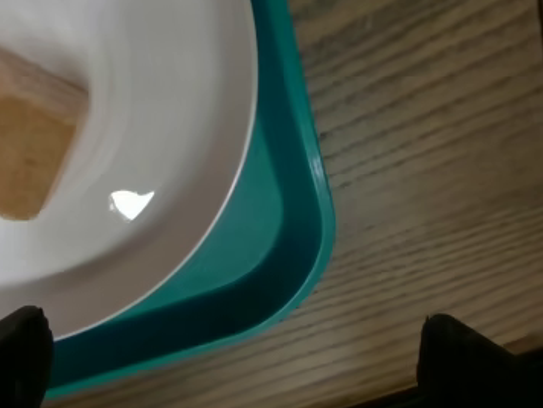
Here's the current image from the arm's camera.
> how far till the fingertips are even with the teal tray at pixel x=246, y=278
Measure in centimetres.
7.9 centimetres more.
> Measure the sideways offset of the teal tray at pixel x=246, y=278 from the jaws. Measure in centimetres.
0.4 centimetres right or so.
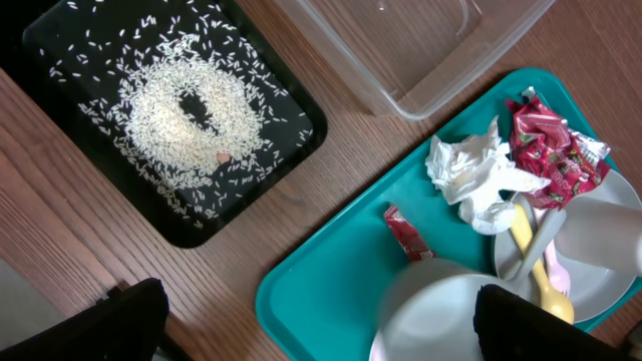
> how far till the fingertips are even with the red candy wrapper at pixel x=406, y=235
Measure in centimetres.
21.4 centimetres more.
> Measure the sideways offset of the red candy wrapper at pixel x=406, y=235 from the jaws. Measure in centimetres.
9.0 centimetres right or so.
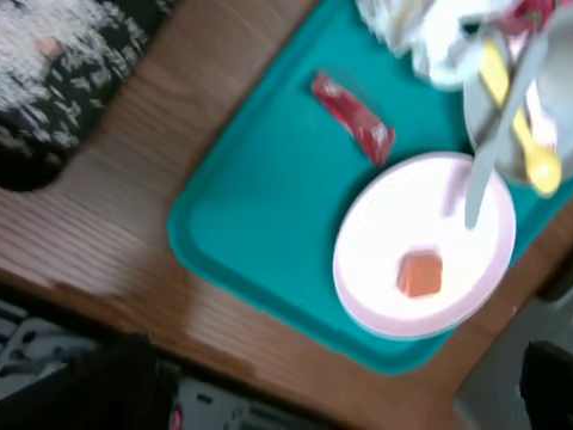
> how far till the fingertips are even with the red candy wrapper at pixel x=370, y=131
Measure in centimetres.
24.0 centimetres more.
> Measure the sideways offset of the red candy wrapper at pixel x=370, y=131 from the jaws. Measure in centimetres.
2.6 centimetres right or so.
